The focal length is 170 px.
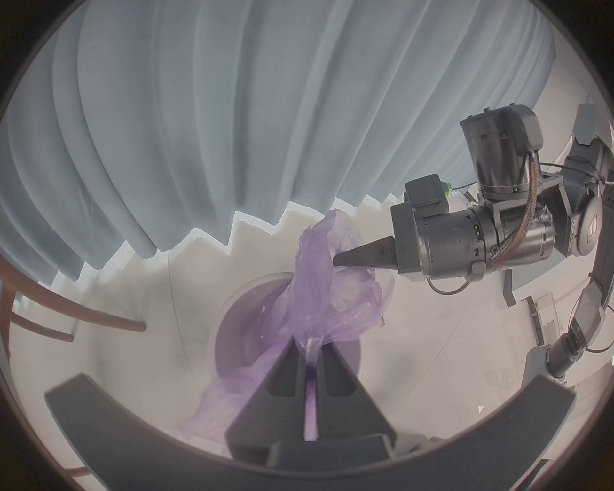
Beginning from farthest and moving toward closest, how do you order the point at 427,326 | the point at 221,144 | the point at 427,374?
the point at 427,326, the point at 427,374, the point at 221,144

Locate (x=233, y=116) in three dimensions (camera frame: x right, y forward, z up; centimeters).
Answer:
(-15.7, 28.2, 27.7)

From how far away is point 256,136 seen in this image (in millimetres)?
329

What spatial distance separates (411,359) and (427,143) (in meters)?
0.809

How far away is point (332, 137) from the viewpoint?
0.402 meters

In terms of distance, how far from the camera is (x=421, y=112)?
1.334 ft

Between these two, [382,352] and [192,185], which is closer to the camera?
[192,185]

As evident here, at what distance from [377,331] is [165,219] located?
69.7cm

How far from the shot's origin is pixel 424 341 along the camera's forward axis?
48.9 cm

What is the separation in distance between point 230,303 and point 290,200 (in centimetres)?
49.4

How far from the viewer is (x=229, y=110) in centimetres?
25.3

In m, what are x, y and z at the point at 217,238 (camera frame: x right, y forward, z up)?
(-0.266, 0.460, 0.021)

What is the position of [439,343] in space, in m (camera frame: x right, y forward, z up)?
(0.546, 0.501, -0.402)

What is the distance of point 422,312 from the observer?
55.2 centimetres

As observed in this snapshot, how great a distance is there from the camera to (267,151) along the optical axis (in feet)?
1.165

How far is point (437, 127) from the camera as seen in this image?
0.436m

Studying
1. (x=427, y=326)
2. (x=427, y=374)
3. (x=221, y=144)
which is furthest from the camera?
(x=427, y=326)

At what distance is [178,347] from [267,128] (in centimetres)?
57.1

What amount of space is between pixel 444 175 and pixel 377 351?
1.228m

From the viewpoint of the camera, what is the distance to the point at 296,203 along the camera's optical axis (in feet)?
2.084

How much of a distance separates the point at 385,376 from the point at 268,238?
58.8 centimetres

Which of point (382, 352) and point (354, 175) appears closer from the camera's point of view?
point (382, 352)

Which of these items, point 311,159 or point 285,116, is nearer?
point 285,116
